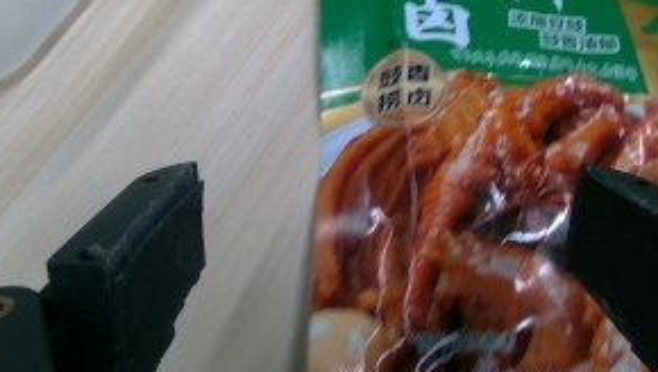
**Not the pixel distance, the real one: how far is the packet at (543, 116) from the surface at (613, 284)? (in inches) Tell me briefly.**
As the crow flies, the packet at (543, 116) to the surface at (613, 284) is 2.8 in.

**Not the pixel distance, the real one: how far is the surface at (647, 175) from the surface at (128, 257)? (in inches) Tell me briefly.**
As the crow flies, the surface at (647, 175) to the surface at (128, 257) is 5.5 in.

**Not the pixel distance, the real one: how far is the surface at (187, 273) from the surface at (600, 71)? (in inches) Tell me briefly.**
As the crow flies, the surface at (187, 273) to the surface at (600, 71) is 5.4 in.

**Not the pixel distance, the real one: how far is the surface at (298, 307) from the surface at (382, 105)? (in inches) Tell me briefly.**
As the crow flies, the surface at (298, 307) to the surface at (382, 105) is 2.5 in.

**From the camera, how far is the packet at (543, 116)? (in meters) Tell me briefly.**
From the lens, the packet at (543, 116) is about 0.142 m away.

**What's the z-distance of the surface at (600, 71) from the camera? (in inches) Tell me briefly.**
Measured from the camera, the surface at (600, 71) is 5.9 in away.

